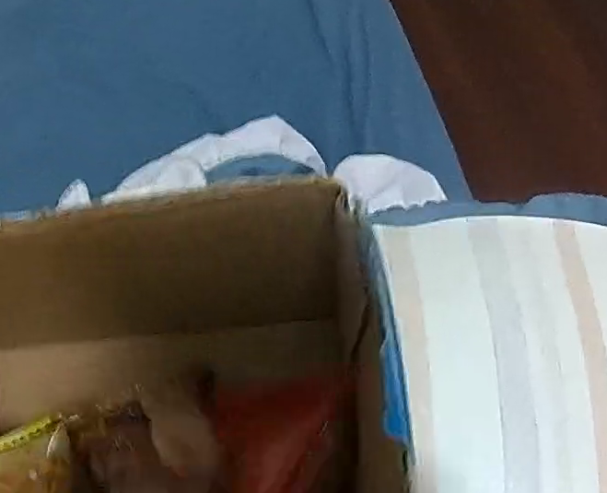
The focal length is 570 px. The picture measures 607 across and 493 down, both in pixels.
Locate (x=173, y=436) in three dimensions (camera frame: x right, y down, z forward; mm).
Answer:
(-47, 69, 196)

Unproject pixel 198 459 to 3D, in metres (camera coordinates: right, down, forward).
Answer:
(-0.036, 0.076, 0.191)

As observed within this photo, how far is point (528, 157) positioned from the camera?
1.196 m

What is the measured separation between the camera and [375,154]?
0.629 metres

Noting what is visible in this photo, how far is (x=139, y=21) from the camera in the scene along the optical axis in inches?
29.44

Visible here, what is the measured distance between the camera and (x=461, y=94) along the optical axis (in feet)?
4.138

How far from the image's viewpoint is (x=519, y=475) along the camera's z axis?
0.658ft

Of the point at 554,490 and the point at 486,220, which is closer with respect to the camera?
the point at 554,490

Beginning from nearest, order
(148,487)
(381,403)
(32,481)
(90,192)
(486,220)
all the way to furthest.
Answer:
(381,403) < (32,481) < (148,487) < (486,220) < (90,192)

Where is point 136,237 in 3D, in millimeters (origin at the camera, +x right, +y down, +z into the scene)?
(-43, -3, 144)

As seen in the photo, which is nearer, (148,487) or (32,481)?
(32,481)

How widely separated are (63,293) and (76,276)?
16 mm

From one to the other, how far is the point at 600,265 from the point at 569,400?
6.8 cm

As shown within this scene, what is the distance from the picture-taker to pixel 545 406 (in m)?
0.212

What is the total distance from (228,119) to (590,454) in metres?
0.554

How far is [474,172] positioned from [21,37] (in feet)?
2.955

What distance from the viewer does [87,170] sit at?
652mm

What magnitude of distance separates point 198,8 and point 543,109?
2.867 ft

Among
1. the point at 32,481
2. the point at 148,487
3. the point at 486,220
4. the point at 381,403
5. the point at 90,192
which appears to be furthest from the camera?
the point at 90,192

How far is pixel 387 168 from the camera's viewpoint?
2.007 ft

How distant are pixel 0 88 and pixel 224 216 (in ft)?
2.486

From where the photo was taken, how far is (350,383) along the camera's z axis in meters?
0.176

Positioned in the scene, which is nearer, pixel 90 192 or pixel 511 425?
pixel 511 425
